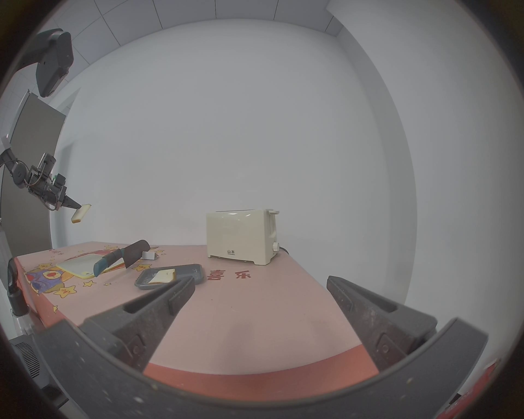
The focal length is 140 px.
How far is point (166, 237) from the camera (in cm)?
63.6
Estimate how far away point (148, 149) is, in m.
0.630
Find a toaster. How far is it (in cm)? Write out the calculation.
Pixel: (244, 235)
Opposite edges: (242, 210), (243, 260)
Size in the image = sqrt((243 - 242)**2 + (260 - 210)**2) = 50 px
Real size ~ 14.9 cm
Distance = focal length * real size / size in the image = 140 * 14.9 / 50 = 41.7 cm
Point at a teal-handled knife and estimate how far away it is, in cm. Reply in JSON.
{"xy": [139, 246], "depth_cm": 39.3}
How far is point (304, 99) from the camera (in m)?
0.732
